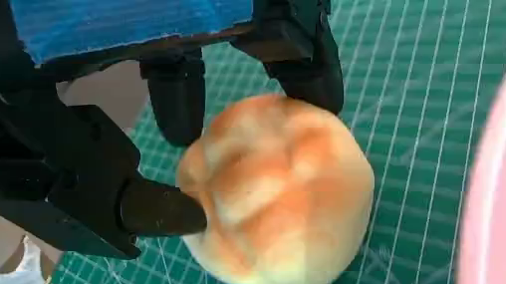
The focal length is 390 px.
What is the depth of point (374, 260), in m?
0.144
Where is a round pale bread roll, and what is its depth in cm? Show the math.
Location: (279, 175)
Edges: (178, 167), (367, 224)
Span in the image = √((367 - 178)² + (224 - 167)²) = 197 px
Real span ≈ 6.5 cm
Depth = focal length × real span / span in the image = 390 × 6.5 / 197 = 12.9 cm
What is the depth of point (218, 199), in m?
0.121
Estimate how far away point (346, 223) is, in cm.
12.2
